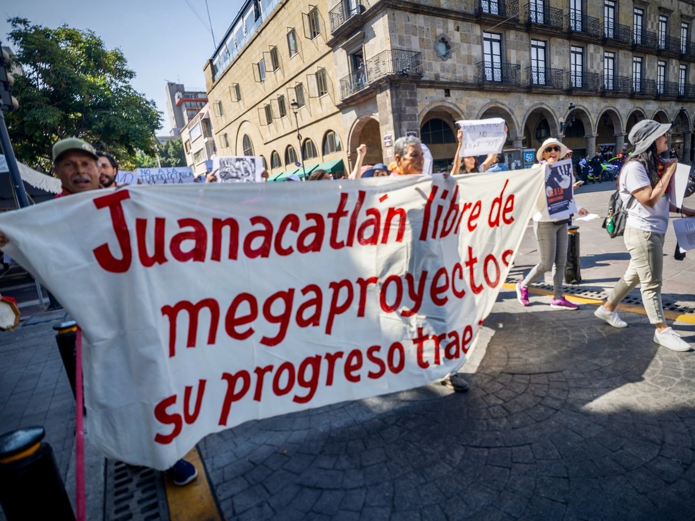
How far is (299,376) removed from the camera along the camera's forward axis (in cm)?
233

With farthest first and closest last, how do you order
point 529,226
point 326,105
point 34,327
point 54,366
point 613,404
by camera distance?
point 326,105 > point 529,226 > point 34,327 > point 54,366 > point 613,404

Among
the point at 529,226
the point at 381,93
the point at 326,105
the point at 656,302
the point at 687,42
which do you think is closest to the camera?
the point at 656,302

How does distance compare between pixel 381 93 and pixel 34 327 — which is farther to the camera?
pixel 381 93

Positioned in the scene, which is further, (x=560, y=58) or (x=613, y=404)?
(x=560, y=58)

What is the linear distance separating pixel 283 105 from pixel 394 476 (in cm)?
2869

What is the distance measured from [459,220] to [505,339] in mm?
1598

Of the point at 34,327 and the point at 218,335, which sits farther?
the point at 34,327

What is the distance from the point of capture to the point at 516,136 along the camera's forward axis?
22.1m

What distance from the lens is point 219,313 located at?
2099 mm

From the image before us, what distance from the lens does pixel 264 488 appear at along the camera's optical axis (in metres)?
2.12

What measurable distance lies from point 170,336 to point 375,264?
4.51 ft

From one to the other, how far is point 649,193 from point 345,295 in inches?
107

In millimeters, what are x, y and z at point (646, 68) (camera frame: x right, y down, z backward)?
(22741, -14693, -28878)

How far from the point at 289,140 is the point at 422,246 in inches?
1070

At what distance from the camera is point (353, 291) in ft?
8.22

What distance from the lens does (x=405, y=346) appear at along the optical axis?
2654 millimetres

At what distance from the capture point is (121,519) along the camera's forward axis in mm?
2032

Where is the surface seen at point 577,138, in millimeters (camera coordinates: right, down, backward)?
(17690, -9468, -29004)

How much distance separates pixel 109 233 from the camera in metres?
1.84

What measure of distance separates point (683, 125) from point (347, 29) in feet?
110

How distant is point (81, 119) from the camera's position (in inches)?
714

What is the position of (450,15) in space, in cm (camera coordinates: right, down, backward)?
(517, -1237, -1867)
